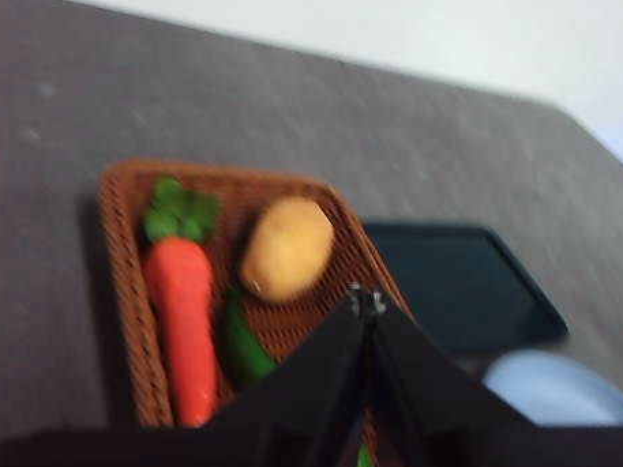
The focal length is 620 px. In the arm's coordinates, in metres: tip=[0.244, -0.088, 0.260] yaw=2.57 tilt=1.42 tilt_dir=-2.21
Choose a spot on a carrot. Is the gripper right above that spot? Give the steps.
Carrot: at (181, 317)
Going straight down, the gripper lands: below the image
Offset right in the image ~ -0.032 m
Offset up in the image ~ 0.185 m
Image right, in the arm's axes = (cos(yaw), sin(yaw)) = (cos(2.57), sin(2.57)) = (-0.841, 0.541)
Image up, in the arm's axes = (-sin(yaw), cos(yaw)) = (-0.541, -0.841)
Move = offset right * image right + offset up * image up = -0.032 * (-0.841, 0.541) + 0.185 * (-0.541, -0.841) = (-0.073, -0.173) m
New position = tip + move = (0.244, -0.088) + (-0.073, -0.173) = (0.171, -0.261) m
Distance to move = sqrt((-0.073)**2 + (-0.173)**2) = 0.188 m
Lined up (within 0.02 m)? 0.188 >= 0.02, so no
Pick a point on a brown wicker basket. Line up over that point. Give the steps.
Brown wicker basket: at (120, 266)
Going straight down, the gripper lands: below the image
Offset right in the image ~ -0.076 m
Offset up in the image ~ 0.188 m
Image right, in the arm's axes = (cos(yaw), sin(yaw)) = (cos(2.57), sin(2.57)) = (-0.841, 0.541)
Image up, in the arm's axes = (-sin(yaw), cos(yaw)) = (-0.541, -0.841)
Move = offset right * image right + offset up * image up = -0.076 * (-0.841, 0.541) + 0.188 * (-0.541, -0.841) = (-0.038, -0.199) m
New position = tip + move = (0.244, -0.088) + (-0.038, -0.199) = (0.206, -0.287) m
Distance to move = sqrt((-0.038)**2 + (-0.199)**2) = 0.203 m
Already lined up (within 0.02 m)? 0.203 >= 0.02, so no
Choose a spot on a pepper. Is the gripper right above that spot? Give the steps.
Pepper: at (243, 341)
Going straight down, the gripper lands: below the image
Offset right in the image ~ 0.009 m
Offset up in the image ~ 0.186 m
Image right, in the arm's axes = (cos(yaw), sin(yaw)) = (cos(2.57), sin(2.57)) = (-0.841, 0.541)
Image up, in the arm's axes = (-sin(yaw), cos(yaw)) = (-0.541, -0.841)
Move = offset right * image right + offset up * image up = 0.009 * (-0.841, 0.541) + 0.186 * (-0.541, -0.841) = (-0.108, -0.152) m
New position = tip + move = (0.244, -0.088) + (-0.108, -0.152) = (0.136, -0.240) m
Distance to move = sqrt((-0.108)**2 + (-0.152)**2) = 0.186 m
Lined up (within 0.02 m)? 0.186 >= 0.02, so no
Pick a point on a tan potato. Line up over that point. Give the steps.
Tan potato: at (286, 248)
Going straight down, the gripper lands: below the image
Offset right in the image ~ 0.018 m
Offset up in the image ~ 0.248 m
Image right, in the arm's axes = (cos(yaw), sin(yaw)) = (cos(2.57), sin(2.57)) = (-0.841, 0.541)
Image up, in the arm's axes = (-sin(yaw), cos(yaw)) = (-0.541, -0.841)
Move = offset right * image right + offset up * image up = 0.018 * (-0.841, 0.541) + 0.248 * (-0.541, -0.841) = (-0.149, -0.199) m
New position = tip + move = (0.244, -0.088) + (-0.149, -0.199) = (0.095, -0.287) m
Distance to move = sqrt((-0.149)**2 + (-0.199)**2) = 0.249 m
Already lined up (within 0.02 m)? 0.249 >= 0.02, so no
